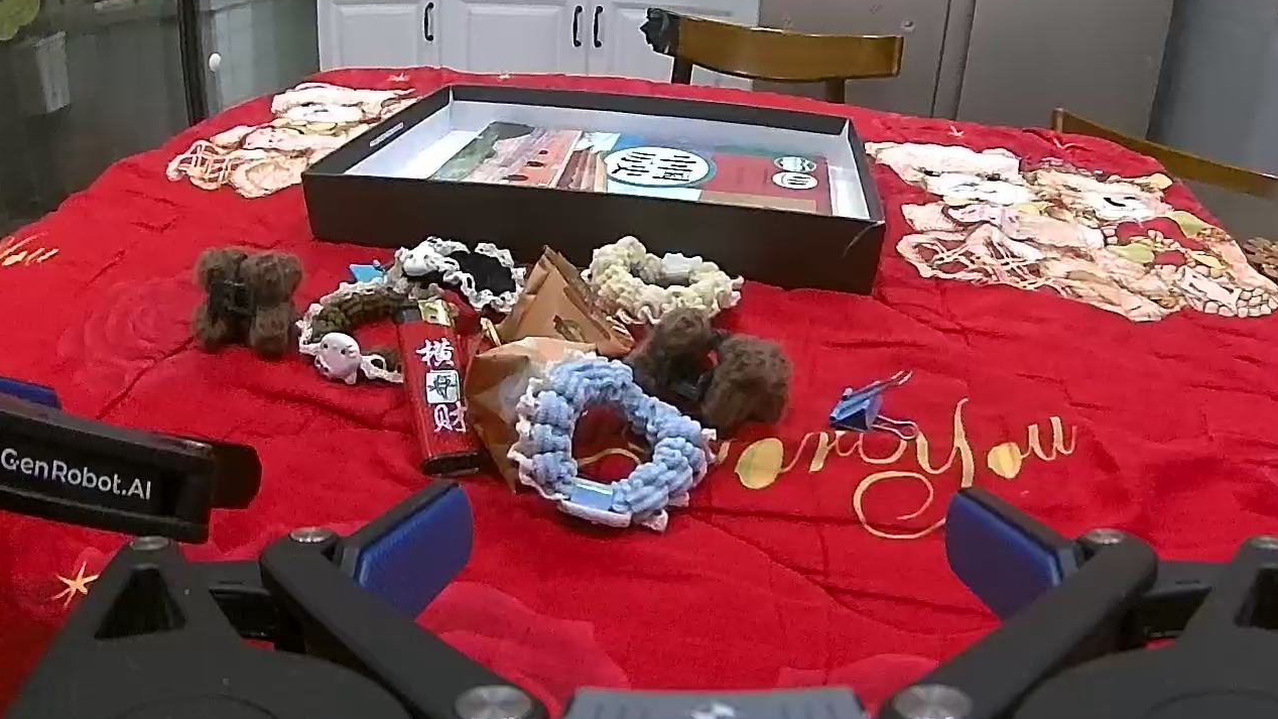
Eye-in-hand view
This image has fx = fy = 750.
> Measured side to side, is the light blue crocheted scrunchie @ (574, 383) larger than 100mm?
No.
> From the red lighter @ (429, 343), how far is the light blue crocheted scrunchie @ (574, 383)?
0.076m.
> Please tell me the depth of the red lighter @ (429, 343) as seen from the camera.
0.276m.
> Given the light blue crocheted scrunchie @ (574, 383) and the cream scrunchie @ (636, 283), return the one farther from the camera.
The cream scrunchie.
